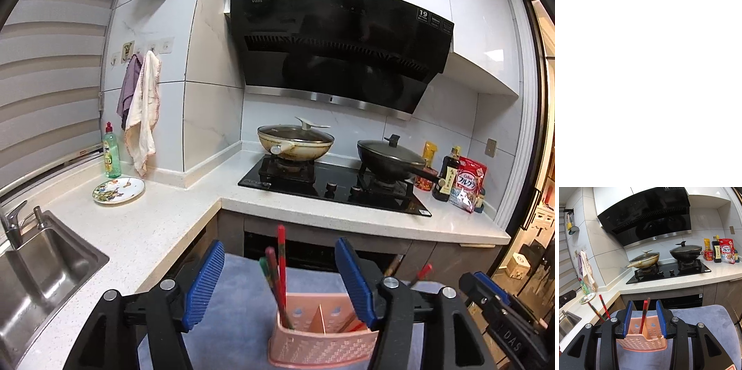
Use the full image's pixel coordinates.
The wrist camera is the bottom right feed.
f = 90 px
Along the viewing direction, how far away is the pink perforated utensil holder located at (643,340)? Around 20.6 cm.
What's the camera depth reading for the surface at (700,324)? 6.5 cm.
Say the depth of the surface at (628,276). That's 100.9 cm.
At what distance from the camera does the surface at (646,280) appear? Depth: 73.2 cm.
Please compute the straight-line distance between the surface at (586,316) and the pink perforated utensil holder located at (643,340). Around 47.4 cm, point to point.
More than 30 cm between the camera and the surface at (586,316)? yep
